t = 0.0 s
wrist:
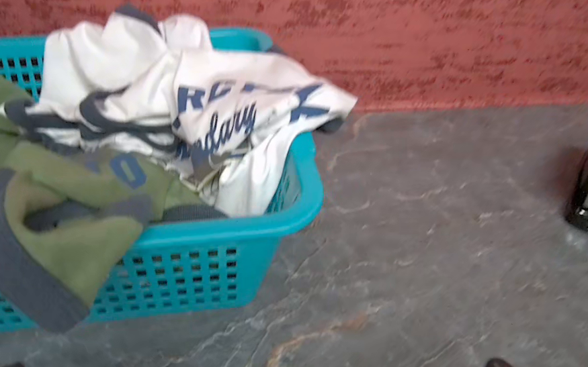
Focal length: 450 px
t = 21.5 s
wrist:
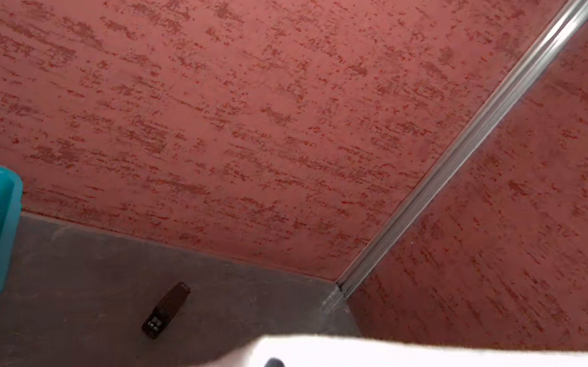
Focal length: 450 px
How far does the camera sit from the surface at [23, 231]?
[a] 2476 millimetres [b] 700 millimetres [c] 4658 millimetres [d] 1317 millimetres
b
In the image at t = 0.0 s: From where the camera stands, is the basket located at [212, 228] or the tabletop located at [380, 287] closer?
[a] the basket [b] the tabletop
a
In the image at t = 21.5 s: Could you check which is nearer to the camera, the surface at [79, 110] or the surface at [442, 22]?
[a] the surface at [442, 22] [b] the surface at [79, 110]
b
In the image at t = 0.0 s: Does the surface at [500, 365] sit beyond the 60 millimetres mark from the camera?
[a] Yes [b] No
a
